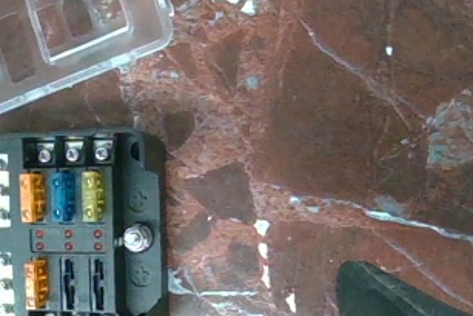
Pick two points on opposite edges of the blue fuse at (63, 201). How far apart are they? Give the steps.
Actual span ≈ 1.9 cm
Endpoints: (63, 171), (63, 221)
Span in the image = 221 − 171 = 50 px
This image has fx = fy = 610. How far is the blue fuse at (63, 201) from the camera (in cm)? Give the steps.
Distance = focal length × actual span ÷ span in the image = 610 × 1.9 ÷ 50 = 23.2 cm
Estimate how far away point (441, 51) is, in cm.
22.6
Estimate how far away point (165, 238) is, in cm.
25.1
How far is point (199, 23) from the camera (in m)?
0.25
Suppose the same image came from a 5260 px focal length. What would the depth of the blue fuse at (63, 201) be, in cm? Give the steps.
Distance = focal length × actual span ÷ span in the image = 5260 × 1.9 ÷ 50 = 199.9 cm
